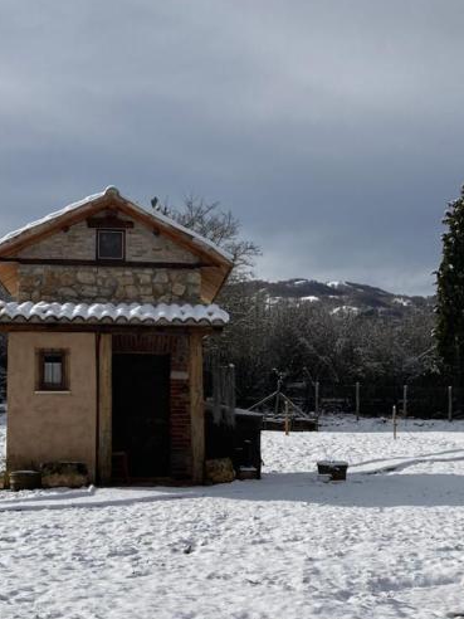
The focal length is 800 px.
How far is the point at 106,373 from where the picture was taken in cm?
1526

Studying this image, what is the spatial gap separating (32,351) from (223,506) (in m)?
5.10

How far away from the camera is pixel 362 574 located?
26.8 feet

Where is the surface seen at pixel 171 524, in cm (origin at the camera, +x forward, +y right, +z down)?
(1093, -84, 299)

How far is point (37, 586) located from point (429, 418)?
34.0 m

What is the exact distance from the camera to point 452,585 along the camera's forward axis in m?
7.97

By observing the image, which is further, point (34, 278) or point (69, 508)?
point (34, 278)

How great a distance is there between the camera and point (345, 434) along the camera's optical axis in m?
31.0

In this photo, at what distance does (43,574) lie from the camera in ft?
25.9

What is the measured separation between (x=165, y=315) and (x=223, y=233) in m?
29.5

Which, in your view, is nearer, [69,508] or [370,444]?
[69,508]

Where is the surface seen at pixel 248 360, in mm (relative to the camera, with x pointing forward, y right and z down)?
(40855, 845, 2644)

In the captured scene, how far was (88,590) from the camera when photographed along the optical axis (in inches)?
286

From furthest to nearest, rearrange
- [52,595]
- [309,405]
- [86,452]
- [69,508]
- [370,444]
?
[309,405], [370,444], [86,452], [69,508], [52,595]

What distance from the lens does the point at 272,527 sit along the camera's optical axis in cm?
1084

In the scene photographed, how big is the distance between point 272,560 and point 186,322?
690 cm

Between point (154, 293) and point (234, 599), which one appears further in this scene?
point (154, 293)

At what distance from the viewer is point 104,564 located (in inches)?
332

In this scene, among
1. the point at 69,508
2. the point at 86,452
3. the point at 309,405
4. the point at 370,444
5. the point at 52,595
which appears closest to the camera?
the point at 52,595

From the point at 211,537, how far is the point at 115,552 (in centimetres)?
150

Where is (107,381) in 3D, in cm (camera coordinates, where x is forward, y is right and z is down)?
(1526, -238, 140)

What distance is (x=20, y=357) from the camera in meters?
15.2

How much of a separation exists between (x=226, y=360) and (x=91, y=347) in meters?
24.6
